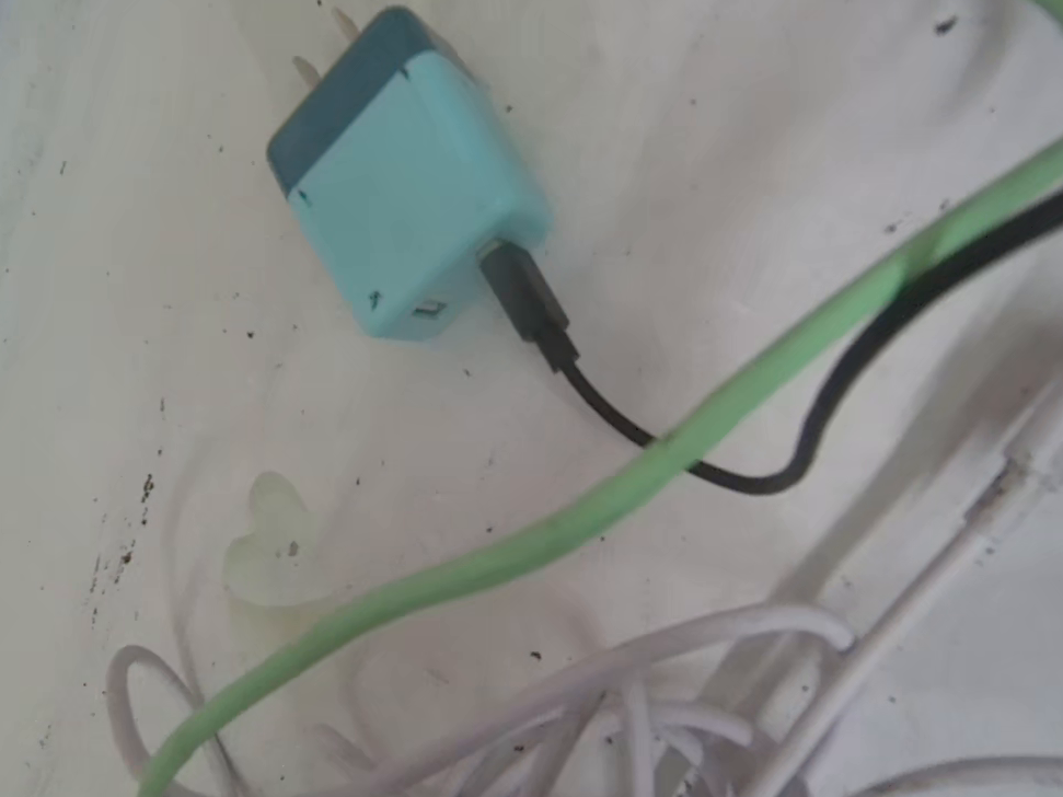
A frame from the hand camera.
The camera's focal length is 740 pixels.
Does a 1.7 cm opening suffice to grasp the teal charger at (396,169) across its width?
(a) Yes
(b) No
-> b
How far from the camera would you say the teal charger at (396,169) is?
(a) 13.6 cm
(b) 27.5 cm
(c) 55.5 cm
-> a
